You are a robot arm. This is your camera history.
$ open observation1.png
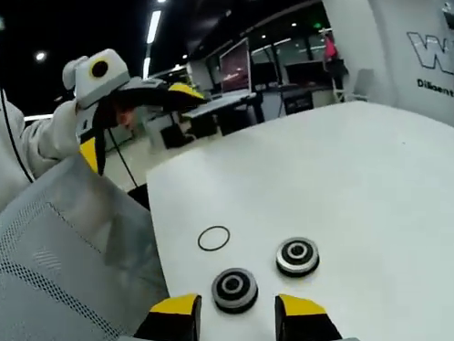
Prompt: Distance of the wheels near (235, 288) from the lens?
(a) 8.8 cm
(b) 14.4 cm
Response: b

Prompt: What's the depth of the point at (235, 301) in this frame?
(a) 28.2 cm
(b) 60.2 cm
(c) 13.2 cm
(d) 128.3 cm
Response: c

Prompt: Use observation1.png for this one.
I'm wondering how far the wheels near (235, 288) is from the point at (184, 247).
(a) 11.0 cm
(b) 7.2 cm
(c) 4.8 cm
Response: a

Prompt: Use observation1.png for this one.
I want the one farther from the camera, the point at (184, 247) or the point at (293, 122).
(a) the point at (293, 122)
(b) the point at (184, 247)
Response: a

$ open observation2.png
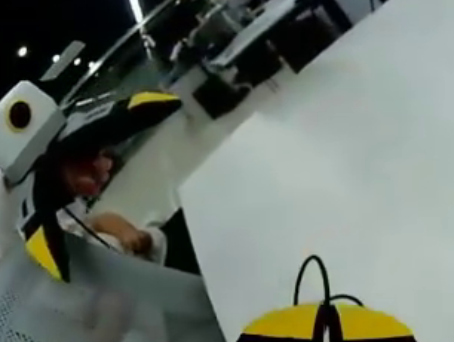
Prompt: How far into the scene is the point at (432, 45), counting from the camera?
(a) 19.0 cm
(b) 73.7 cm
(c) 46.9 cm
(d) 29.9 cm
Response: d

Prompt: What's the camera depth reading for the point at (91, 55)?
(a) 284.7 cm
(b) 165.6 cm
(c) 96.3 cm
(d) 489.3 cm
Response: d

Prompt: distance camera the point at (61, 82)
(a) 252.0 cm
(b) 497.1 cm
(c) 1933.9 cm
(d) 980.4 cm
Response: b

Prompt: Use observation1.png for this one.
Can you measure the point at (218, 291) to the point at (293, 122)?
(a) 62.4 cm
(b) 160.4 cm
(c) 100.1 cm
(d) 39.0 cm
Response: a

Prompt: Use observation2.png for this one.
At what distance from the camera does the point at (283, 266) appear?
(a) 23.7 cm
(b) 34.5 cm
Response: a

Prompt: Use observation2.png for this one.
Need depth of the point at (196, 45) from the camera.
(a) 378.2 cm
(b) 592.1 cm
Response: a

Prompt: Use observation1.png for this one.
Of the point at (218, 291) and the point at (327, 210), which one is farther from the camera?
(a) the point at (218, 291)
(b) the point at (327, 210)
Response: b

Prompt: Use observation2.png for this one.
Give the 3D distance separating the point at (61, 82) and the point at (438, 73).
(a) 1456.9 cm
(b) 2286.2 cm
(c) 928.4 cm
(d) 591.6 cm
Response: d

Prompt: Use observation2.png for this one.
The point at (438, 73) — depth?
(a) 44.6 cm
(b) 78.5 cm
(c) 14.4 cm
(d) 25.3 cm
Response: d

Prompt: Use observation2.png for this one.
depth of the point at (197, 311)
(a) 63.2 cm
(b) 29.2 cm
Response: b

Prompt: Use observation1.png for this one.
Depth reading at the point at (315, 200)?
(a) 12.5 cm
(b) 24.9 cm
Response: b

